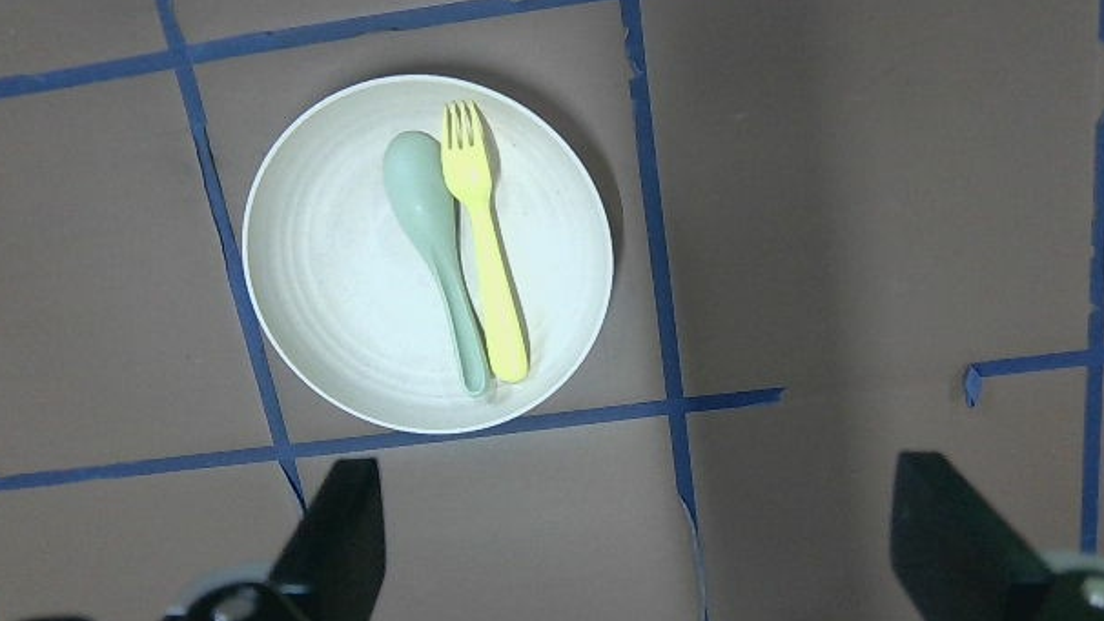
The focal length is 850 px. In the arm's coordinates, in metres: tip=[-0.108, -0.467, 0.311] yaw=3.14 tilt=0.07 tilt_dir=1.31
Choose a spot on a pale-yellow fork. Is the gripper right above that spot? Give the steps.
Pale-yellow fork: pixel (485, 266)
Where the gripper would land: (617, 186)
Error right in the image: about -0.072 m
Error up in the image: about -0.041 m
Image right, in the arm's axes = (cos(yaw), sin(yaw)) = (cos(3.14), sin(3.14)) = (-1.000, 0.002)
Image up, in the arm's axes = (-sin(yaw), cos(yaw)) = (-0.002, -1.000)
Move = error right * image right + error up * image up = -0.072 * (-1.000, 0.002) + (-0.041) * (-0.002, -1.000) = (0.072, 0.041) m
Goal = tip + move = (-0.108, -0.467) + (0.072, 0.041) = (-0.036, -0.426) m
Length of the move = sqrt(0.072^2 + 0.041^2) = 0.083 m
Lined up (within 0.02 m)? 0.083 >= 0.02, so no
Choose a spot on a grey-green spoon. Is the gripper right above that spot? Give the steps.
Grey-green spoon: pixel (434, 248)
Where the gripper would land: (617, 186)
Error right in the image: about -0.099 m
Error up in the image: about -0.030 m
Image right, in the arm's axes = (cos(yaw), sin(yaw)) = (cos(3.14), sin(3.14)) = (-1.000, 0.002)
Image up, in the arm's axes = (-sin(yaw), cos(yaw)) = (-0.002, -1.000)
Move = error right * image right + error up * image up = -0.099 * (-1.000, 0.002) + (-0.030) * (-0.002, -1.000) = (0.099, 0.030) m
Goal = tip + move = (-0.108, -0.467) + (0.099, 0.030) = (-0.009, -0.437) m
Length of the move = sqrt(0.099^2 + 0.030^2) = 0.103 m
Lined up (within 0.02 m)? 0.103 >= 0.02, so no
